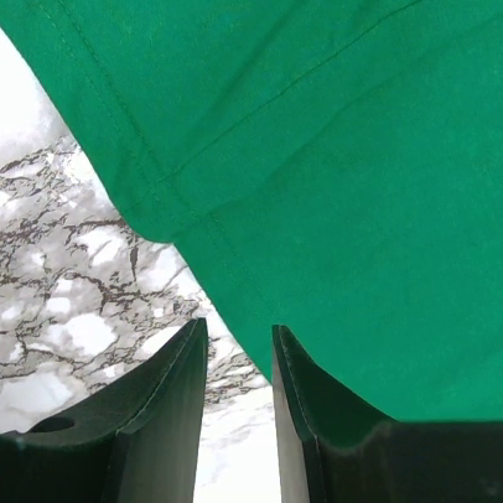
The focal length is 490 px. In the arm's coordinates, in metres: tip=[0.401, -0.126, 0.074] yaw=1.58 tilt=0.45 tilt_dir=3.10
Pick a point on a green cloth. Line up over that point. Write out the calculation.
Green cloth: at (392, 162)
Going straight down, the gripper lands at: (237, 264)
Offset right in the picture ≈ 0.058 m
Offset up in the picture ≈ 0.041 m
Picture right, in the arm's axes = (cos(yaw), sin(yaw)) = (cos(1.58), sin(1.58)) = (-0.009, 1.000)
Picture up, in the arm's axes = (-sin(yaw), cos(yaw)) = (-1.000, -0.009)
Move = offset right × picture right + offset up × picture up = 0.058 × (-0.009, 1.000) + 0.041 × (-1.000, -0.009) = (-0.042, 0.058) m
Target = tip + move = (0.401, -0.126) + (-0.042, 0.058) = (0.359, -0.068) m
Distance to move = √((-0.042)² + 0.058²) = 0.072 m
Lined up before the move (within 0.02 m)? 0.072 ≥ 0.02, so no
